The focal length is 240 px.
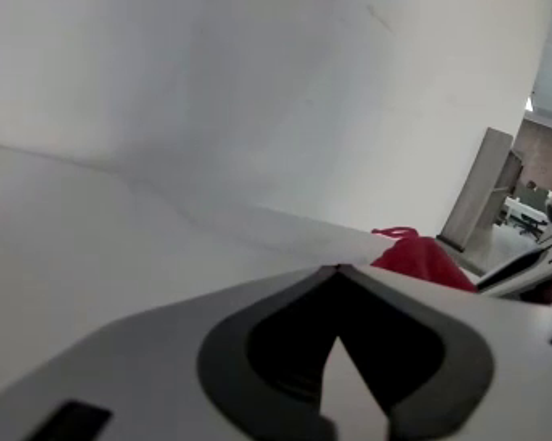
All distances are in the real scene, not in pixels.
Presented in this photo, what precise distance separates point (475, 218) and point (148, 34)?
49.89 inches

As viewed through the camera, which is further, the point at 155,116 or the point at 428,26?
the point at 428,26

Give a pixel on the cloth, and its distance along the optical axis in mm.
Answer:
(420, 255), 209 mm

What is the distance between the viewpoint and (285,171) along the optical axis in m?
0.41

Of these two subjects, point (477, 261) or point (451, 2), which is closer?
point (451, 2)

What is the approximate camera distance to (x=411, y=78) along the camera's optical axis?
410 mm

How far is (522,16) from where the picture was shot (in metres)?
0.47

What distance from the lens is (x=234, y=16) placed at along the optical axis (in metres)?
0.23

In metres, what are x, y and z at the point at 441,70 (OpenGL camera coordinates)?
(0.416, 0.369, -0.439)

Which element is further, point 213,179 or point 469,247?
point 469,247

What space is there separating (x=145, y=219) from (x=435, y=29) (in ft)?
2.12

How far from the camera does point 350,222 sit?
587mm

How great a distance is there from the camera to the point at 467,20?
372 millimetres

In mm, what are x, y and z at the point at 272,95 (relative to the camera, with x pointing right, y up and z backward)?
(-10, 176, -319)

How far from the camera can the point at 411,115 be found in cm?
47.8

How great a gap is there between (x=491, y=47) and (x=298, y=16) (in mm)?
812

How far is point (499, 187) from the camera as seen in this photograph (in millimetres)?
962

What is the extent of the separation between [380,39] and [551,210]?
1.273 ft
